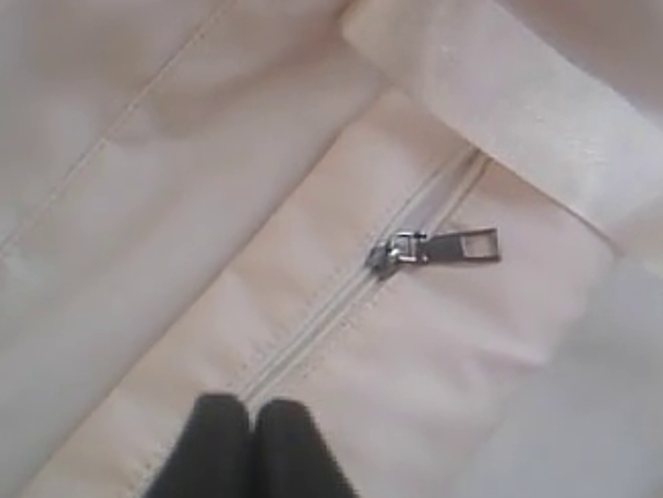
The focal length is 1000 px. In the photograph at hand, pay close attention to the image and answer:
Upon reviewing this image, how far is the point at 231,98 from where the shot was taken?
326mm

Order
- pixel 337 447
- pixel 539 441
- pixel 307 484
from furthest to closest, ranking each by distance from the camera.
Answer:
pixel 539 441 → pixel 337 447 → pixel 307 484

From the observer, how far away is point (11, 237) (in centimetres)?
32.6

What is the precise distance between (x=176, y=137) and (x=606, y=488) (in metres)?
0.175

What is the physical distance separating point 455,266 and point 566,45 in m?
0.079

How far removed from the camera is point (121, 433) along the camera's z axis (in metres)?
0.292

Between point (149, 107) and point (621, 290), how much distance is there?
172mm

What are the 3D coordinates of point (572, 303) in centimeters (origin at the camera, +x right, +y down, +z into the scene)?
(7.4, 1.7, 32.1)

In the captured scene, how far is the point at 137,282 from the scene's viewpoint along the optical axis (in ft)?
1.045

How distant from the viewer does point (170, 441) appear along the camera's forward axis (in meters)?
0.287

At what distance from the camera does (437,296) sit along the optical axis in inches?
11.96

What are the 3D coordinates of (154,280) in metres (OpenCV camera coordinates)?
(-0.056, 0.010, 0.317)

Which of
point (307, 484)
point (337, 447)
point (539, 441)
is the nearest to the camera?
point (307, 484)

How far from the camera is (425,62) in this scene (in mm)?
310

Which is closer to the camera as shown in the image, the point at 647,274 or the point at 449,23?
the point at 449,23

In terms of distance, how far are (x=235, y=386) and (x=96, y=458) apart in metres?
0.046

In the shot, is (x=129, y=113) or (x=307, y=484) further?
(x=129, y=113)

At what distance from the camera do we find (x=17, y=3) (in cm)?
30.6

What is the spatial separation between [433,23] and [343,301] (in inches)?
3.48

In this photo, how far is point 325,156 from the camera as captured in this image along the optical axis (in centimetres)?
31.7

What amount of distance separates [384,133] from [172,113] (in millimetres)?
70

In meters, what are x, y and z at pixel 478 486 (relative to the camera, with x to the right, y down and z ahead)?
(0.047, 0.076, 0.333)
